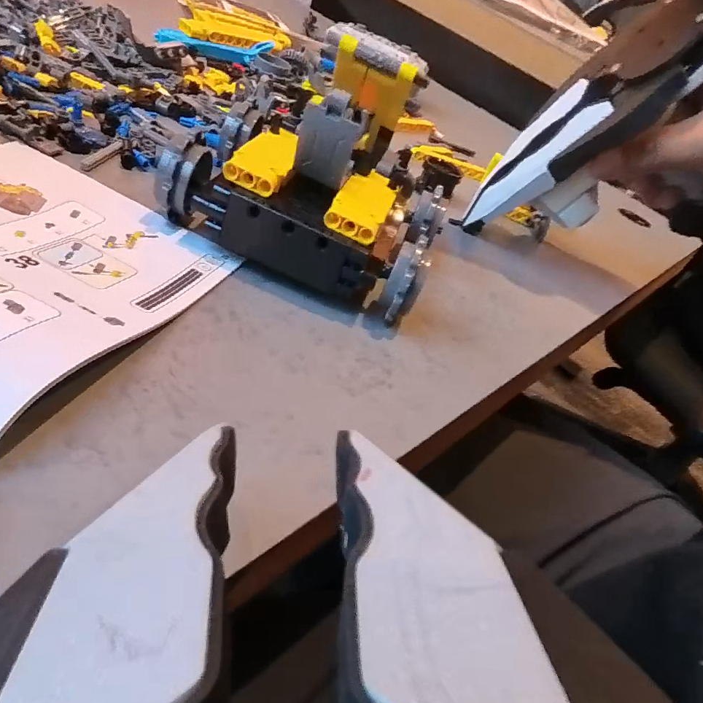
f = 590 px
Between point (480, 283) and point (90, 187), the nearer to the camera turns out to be point (90, 187).
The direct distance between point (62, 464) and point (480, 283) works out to 28.3 cm.
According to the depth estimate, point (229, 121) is 34.0 cm from the camera.
